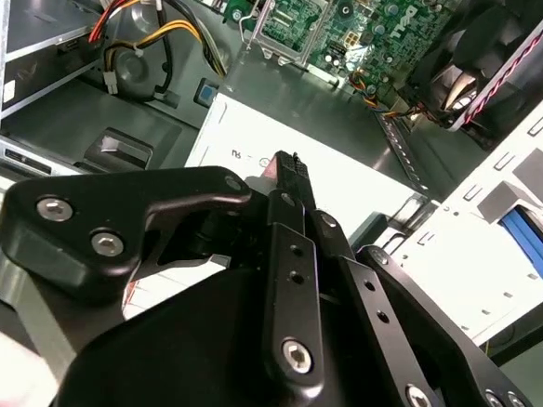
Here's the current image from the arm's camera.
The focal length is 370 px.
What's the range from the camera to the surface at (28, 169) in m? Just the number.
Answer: 0.21
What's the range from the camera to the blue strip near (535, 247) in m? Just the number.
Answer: 0.33
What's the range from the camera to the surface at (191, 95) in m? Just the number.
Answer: 0.34
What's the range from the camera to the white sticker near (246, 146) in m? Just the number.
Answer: 0.21
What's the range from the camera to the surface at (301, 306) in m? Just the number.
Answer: 0.08
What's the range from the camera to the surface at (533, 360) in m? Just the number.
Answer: 1.75
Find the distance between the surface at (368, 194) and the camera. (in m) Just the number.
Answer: 0.22
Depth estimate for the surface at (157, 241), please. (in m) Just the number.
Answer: 0.10
